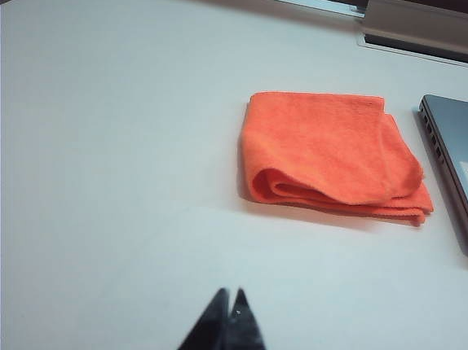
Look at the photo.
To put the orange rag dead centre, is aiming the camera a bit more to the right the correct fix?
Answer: Yes.
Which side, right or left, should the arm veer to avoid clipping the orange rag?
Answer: Left.
